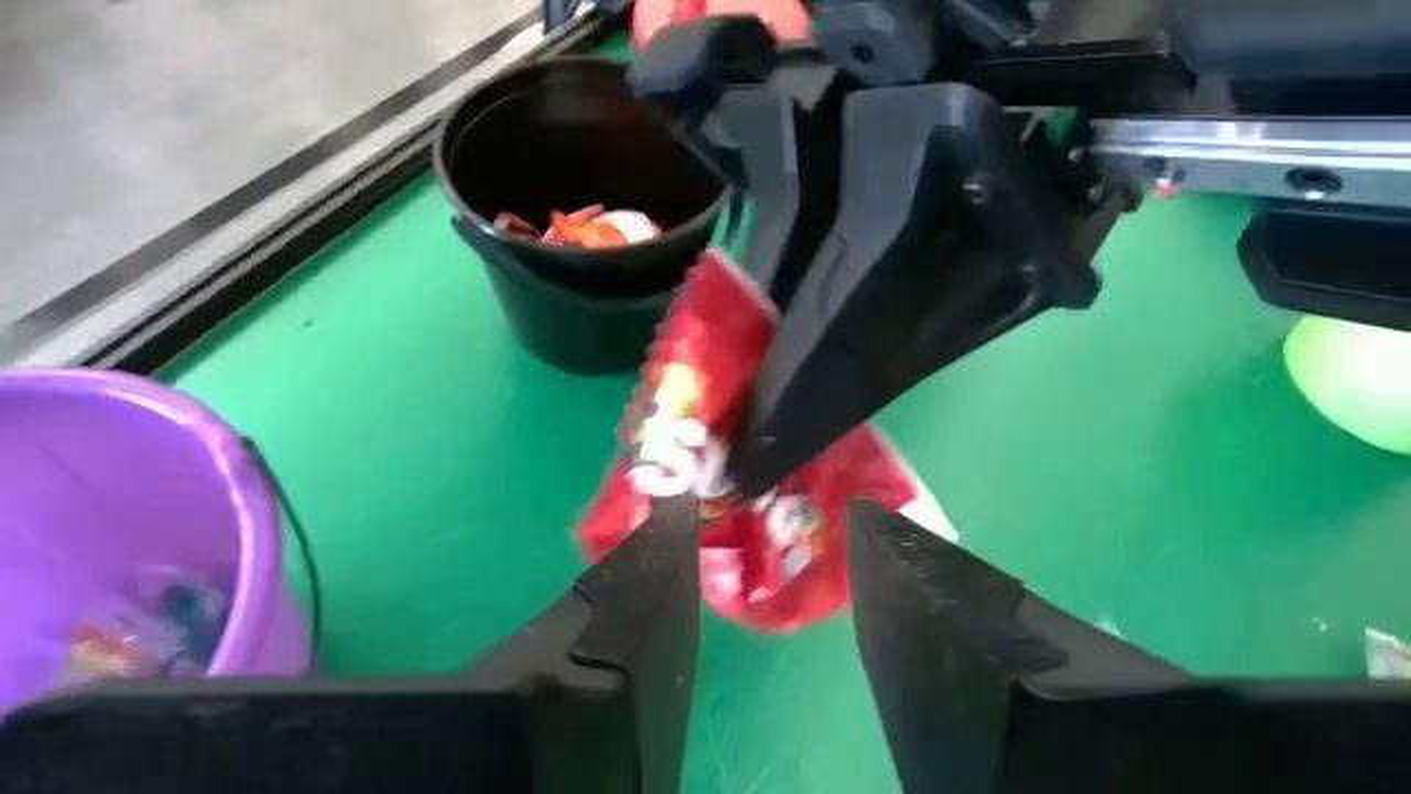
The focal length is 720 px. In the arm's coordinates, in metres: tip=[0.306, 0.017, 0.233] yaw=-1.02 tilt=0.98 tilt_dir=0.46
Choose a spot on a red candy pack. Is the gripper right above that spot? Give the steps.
Red candy pack: at (772, 537)
Spot straight below the gripper: (663, 774)
Gap right in the picture: about 0.008 m
Gap up in the picture: about 0.017 m
Picture right, in the arm's axes = (cos(yaw), sin(yaw)) = (cos(-1.02), sin(-1.02)) = (0.523, -0.852)
Picture up, in the arm's axes = (-sin(yaw), cos(yaw)) = (0.852, 0.523)
Move = gap right * picture right + gap up * picture up = 0.008 * (0.523, -0.852) + 0.017 * (0.852, 0.523) = (0.019, 0.002) m
New position = tip + move = (0.306, 0.017) + (0.019, 0.002) = (0.325, 0.019) m
Distance to move = sqrt(0.019^2 + 0.002^2) = 0.019 m
Lined up (within 0.02 m)? 0.019 < 0.02, so yes
